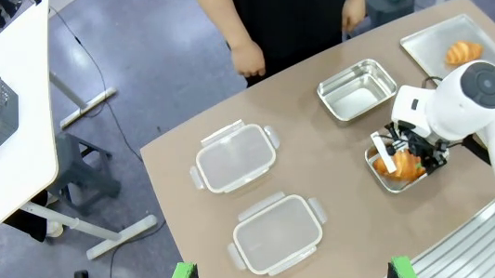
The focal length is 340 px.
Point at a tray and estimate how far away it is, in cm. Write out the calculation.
Location: (359, 88)
Endpoints: (326, 107), (387, 73)
Apparent span = sqrt((387 - 326)^2 + (107 - 73)^2) = 70 px
True span: about 18.5 cm
Distance from the camera = focal length * true span / apparent span = 340 * 18.5 / 70 = 89.9 cm
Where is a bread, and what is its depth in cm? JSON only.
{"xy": [462, 53], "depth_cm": 84.6}
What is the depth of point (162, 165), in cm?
84.2
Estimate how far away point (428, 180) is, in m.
0.777
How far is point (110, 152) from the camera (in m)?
1.902
